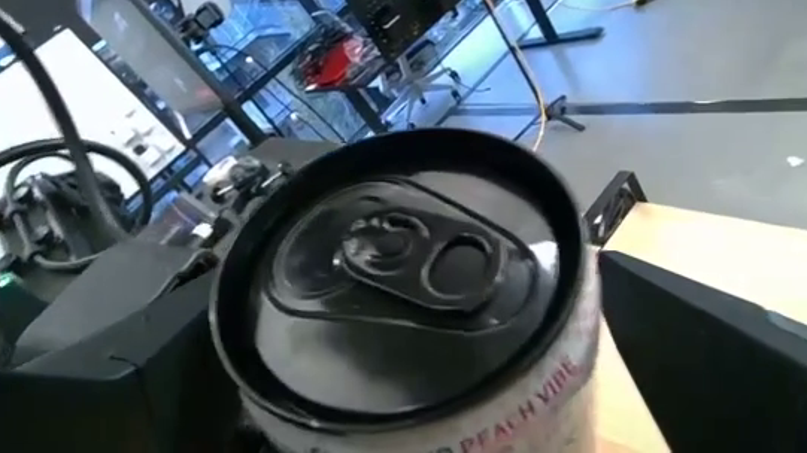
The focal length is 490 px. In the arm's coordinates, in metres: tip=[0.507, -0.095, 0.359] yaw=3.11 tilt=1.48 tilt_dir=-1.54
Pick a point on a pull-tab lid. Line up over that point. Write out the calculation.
Pull-tab lid: at (400, 252)
Going straight down, the gripper lands at: (448, 267)
Error right in the picture ≈ 0.004 m
Error up in the picture ≈ -0.026 m (measured in the arm's xy plane; from this camera angle, the point appears above the landing spot)
Picture right, in the arm's axes = (cos(yaw), sin(yaw)) = (cos(3.11), sin(3.11)) = (-1.000, 0.032)
Picture up, in the arm's axes = (-sin(yaw), cos(yaw)) = (-0.032, -1.000)
Move = error right × picture right + error up × picture up = 0.004 × (-1.000, 0.032) + (-0.026) × (-0.032, -1.000) = (-0.003, 0.026) m
Goal = tip + move = (0.507, -0.095) + (-0.003, 0.026) = (0.504, -0.069) m
Length of the move = √((-0.003)² + 0.026²) = 0.026 m
Already lined up (within 0.02 m)? 0.026 ≥ 0.02, so no
